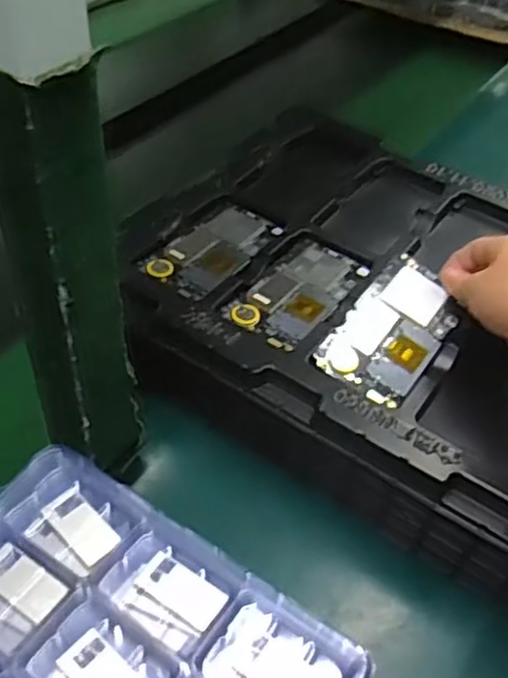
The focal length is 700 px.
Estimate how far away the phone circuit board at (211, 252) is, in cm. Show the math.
Endpoints: (140, 267), (282, 229)
Actual span ≈ 12.0 cm
Span in the image = √((282 - 140)² + (267 - 229)²) = 147 px
Depth = focal length × actual span / span in the image = 700 × 12.0 / 147 = 57.1 cm
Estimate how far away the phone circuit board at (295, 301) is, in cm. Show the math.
Endpoints: (251, 333), (342, 252)
Actual span ≈ 9.5 cm
Span in the image = √((342 - 251)² + (333 - 252)²) = 122 px
Depth = focal length × actual span / span in the image = 700 × 9.5 / 122 = 54.5 cm
